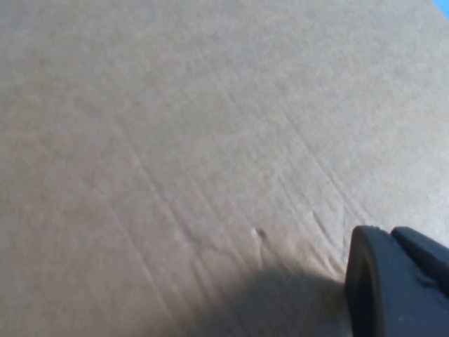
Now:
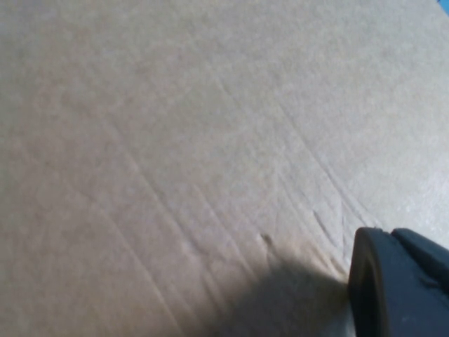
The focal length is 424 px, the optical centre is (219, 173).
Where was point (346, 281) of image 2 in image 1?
moved
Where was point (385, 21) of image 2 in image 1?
[399, 43]
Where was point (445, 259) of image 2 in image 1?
on the gripper
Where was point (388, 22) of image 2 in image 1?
[402, 44]
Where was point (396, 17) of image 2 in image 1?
[409, 39]
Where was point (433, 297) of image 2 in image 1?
on the gripper
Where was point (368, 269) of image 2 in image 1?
on the gripper
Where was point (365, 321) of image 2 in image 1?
on the gripper
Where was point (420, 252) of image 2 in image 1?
on the gripper
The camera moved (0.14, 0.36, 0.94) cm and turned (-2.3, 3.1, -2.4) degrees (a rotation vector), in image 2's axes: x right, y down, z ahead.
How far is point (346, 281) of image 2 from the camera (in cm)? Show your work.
Same point in image 1: it moved, so can't triangulate
Depth by eye: about 12.2 cm
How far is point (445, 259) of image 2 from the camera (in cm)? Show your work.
Same point in image 1: it moves with the camera, so can't triangulate
Depth by eye: about 9.4 cm
